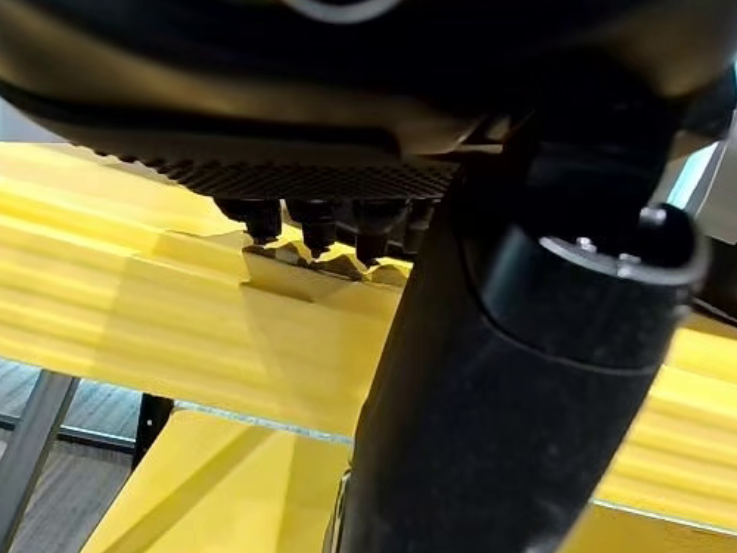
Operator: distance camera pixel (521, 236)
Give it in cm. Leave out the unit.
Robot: 6.5
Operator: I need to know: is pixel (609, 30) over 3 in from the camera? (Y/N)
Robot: N
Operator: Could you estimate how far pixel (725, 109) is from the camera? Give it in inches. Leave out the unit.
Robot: 2.6
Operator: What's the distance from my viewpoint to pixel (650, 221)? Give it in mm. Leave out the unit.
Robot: 68
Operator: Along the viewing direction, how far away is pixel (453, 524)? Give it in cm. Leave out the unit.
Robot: 8.0
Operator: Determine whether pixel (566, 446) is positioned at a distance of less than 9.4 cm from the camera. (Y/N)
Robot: Y
